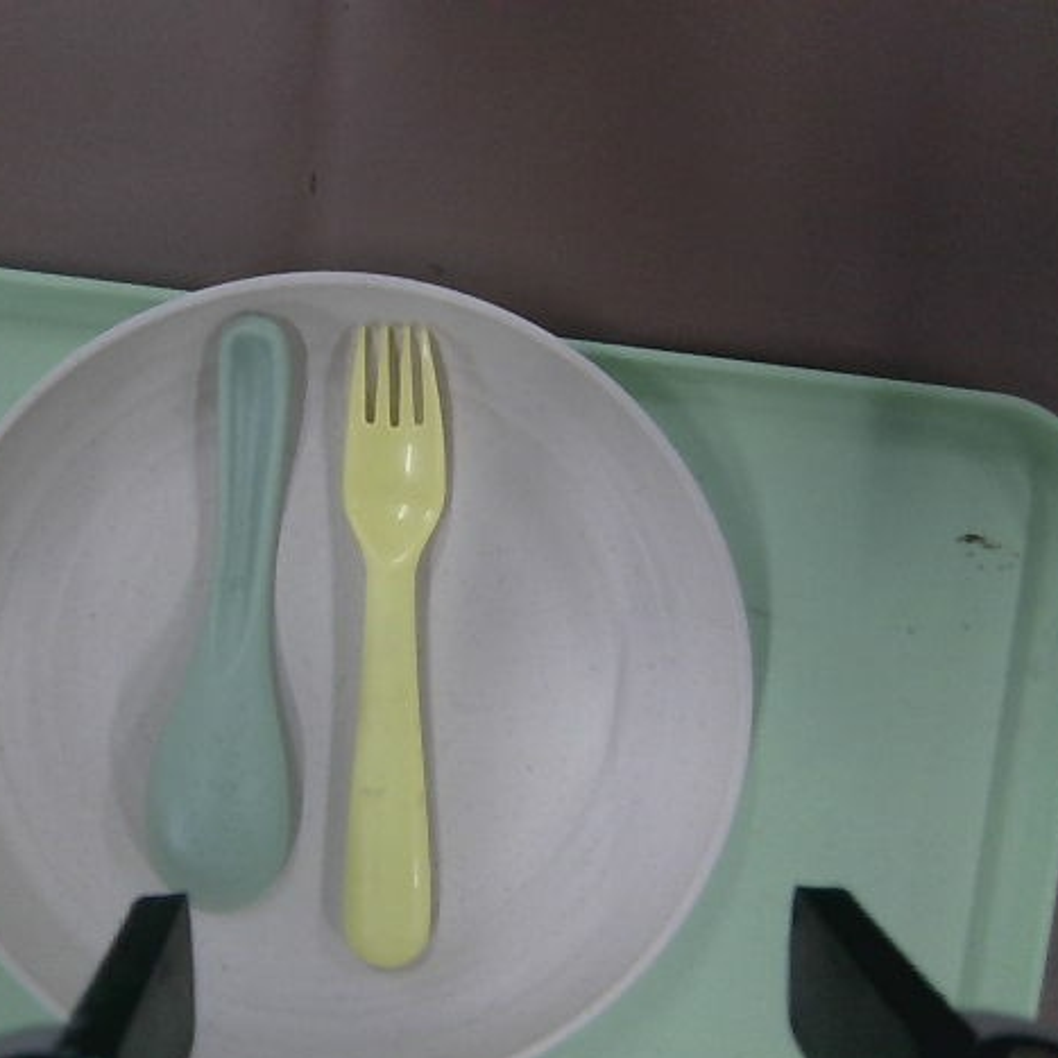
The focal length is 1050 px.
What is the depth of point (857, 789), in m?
0.278
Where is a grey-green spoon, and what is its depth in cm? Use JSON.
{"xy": [234, 680], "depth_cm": 26.3}
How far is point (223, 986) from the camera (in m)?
0.271
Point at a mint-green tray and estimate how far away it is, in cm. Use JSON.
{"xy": [905, 567], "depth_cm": 27.7}
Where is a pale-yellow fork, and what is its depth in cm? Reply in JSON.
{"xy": [397, 658], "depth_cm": 26.2}
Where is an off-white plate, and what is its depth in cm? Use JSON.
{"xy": [585, 680], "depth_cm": 27.2}
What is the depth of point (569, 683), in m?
0.272
